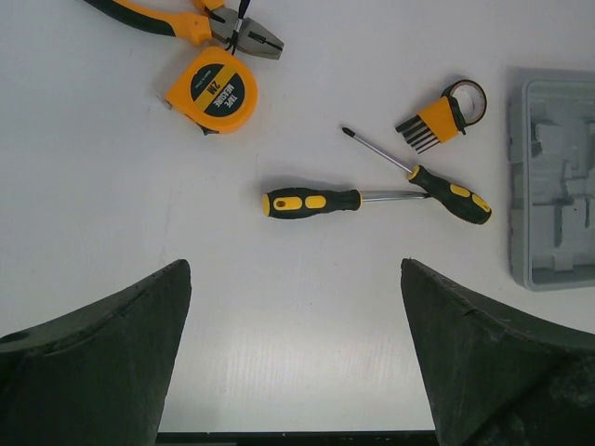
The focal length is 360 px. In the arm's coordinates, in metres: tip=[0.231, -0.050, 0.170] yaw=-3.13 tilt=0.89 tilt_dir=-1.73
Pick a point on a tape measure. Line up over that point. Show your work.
Tape measure: pixel (216, 92)
Spot straight below the gripper: (259, 245)
Gap right in the picture ≈ -0.034 m
Gap up in the picture ≈ 0.118 m
Picture right, in the arm's axes = (cos(yaw), sin(yaw)) = (cos(-3.13), sin(-3.13)) = (-1.000, -0.012)
Picture up, in the arm's axes = (-sin(yaw), cos(yaw)) = (0.012, -1.000)
Move = gap right * picture right + gap up * picture up = -0.034 * (-1.000, -0.012) + 0.118 * (0.012, -1.000) = (0.035, -0.118) m
New position = tip + move = (0.231, -0.050) + (0.035, -0.118) = (0.266, -0.168) m
Distance to move = sqrt(0.035^2 + (-0.118)^2) = 0.123 m
Lined up to begin with (within 0.02 m)? 0.123 >= 0.02, so no
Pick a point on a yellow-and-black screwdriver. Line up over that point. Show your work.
Yellow-and-black screwdriver: pixel (463, 203)
Spot straight below the gripper: (259, 245)
Gap right in the picture ≈ 0.178 m
Gap up in the picture ≈ 0.034 m
Picture right, in the arm's axes = (cos(yaw), sin(yaw)) = (cos(-3.13), sin(-3.13)) = (-1.000, -0.012)
Picture up, in the arm's axes = (-sin(yaw), cos(yaw)) = (0.012, -1.000)
Move = gap right * picture right + gap up * picture up = 0.178 * (-1.000, -0.012) + 0.034 * (0.012, -1.000) = (-0.178, -0.036) m
New position = tip + move = (0.231, -0.050) + (-0.178, -0.036) = (0.053, -0.086) m
Distance to move = sqrt((-0.178)^2 + (-0.036)^2) = 0.182 m
Lined up to begin with (within 0.02 m)? 0.182 >= 0.02, so no
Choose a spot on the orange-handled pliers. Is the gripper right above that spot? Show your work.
Orange-handled pliers: pixel (197, 28)
Spot straight below the gripper: (259, 245)
Gap right in the picture ≈ -0.047 m
Gap up in the picture ≈ 0.167 m
Picture right, in the arm's axes = (cos(yaw), sin(yaw)) = (cos(-3.13), sin(-3.13)) = (-1.000, -0.012)
Picture up, in the arm's axes = (-sin(yaw), cos(yaw)) = (0.012, -1.000)
Move = gap right * picture right + gap up * picture up = -0.047 * (-1.000, -0.012) + 0.167 * (0.012, -1.000) = (0.049, -0.166) m
New position = tip + move = (0.231, -0.050) + (0.049, -0.166) = (0.280, -0.216) m
Distance to move = sqrt(0.049^2 + (-0.166)^2) = 0.173 m
Lined up (within 0.02 m)? 0.173 >= 0.02, so no
